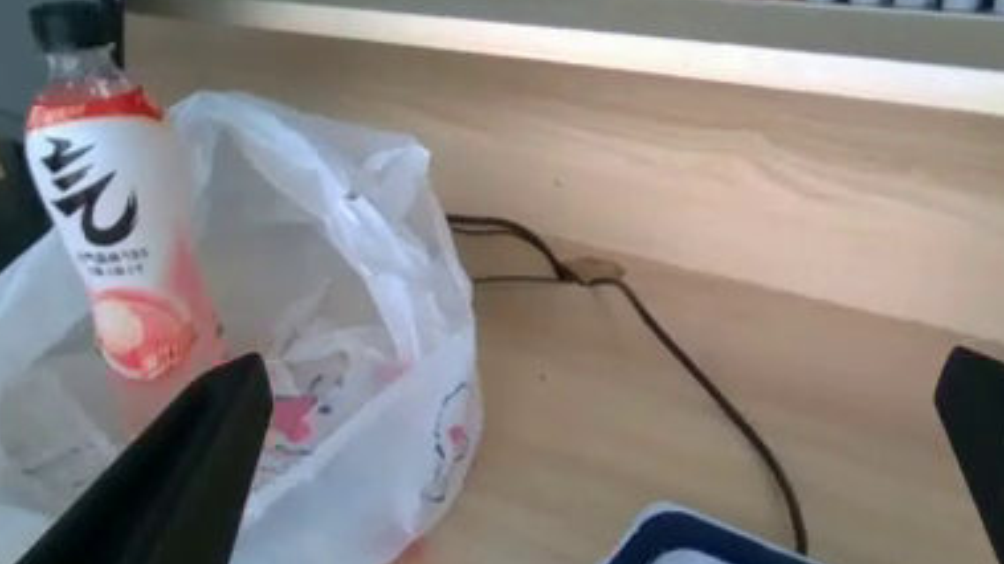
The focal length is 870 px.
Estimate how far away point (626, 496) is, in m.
0.41
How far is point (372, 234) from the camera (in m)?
0.43
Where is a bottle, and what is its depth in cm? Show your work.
Pixel: (107, 157)
Endpoints: (58, 230), (187, 181)
Apparent size = sqrt((187 - 58)**2 + (230 - 181)**2) = 138 px
Actual size ~ 6.1 cm
Distance from the camera = focal length * actual size / apparent size = 870 * 6.1 / 138 = 38.5 cm
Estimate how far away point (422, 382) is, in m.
0.40
